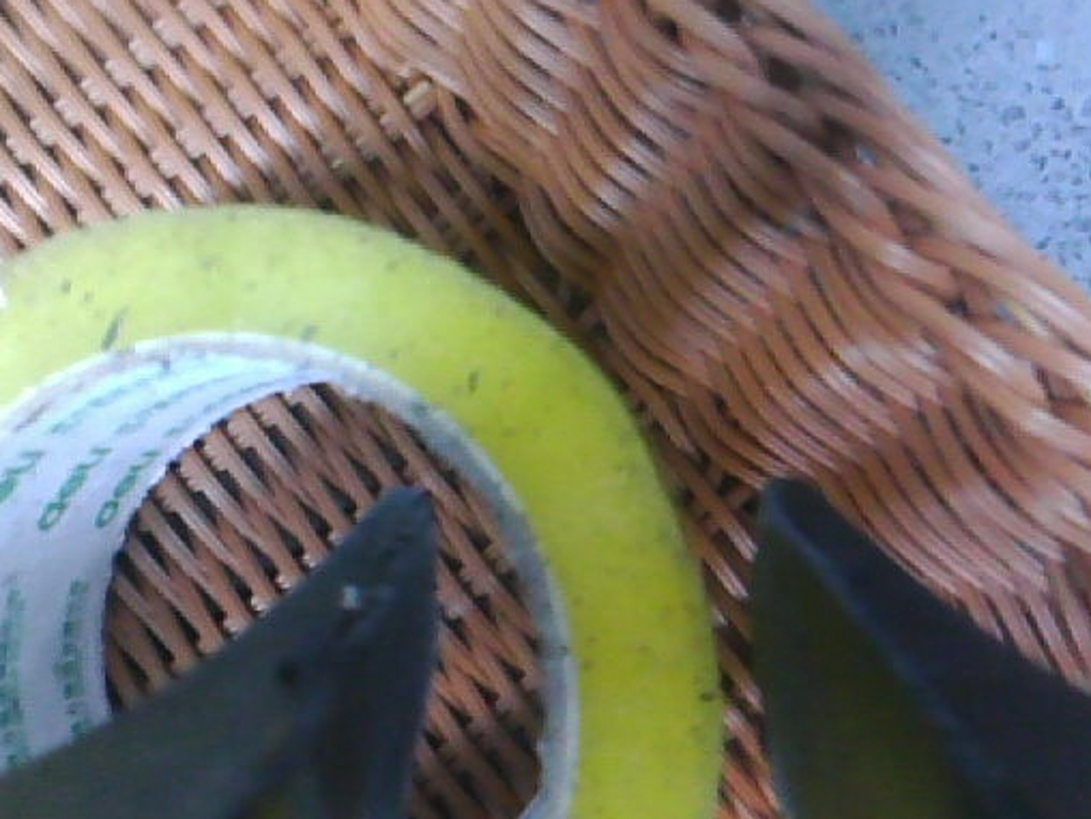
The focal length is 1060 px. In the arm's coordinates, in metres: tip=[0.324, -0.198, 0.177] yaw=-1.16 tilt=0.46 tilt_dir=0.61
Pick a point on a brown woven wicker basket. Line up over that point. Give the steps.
Brown woven wicker basket: pixel (525, 52)
Going straight down, the gripper lands at: (582, 610)
Offset right in the image ≈ -0.010 m
Offset up in the image ≈ 0.069 m
Image right, in the arm's axes = (cos(yaw), sin(yaw)) = (cos(-1.16), sin(-1.16)) = (0.399, -0.917)
Image up, in the arm's axes = (-sin(yaw), cos(yaw)) = (0.917, 0.399)
Move = offset right × image right + offset up × image up = -0.010 × (0.399, -0.917) + 0.069 × (0.917, 0.399) = (0.059, 0.037) m
New position = tip + move = (0.324, -0.198) + (0.059, 0.037) = (0.383, -0.161) m
Length of the move = √(0.059² + 0.037²) = 0.070 m
Lined up before moving (within 0.02 m)? 0.070 ≥ 0.02, so no
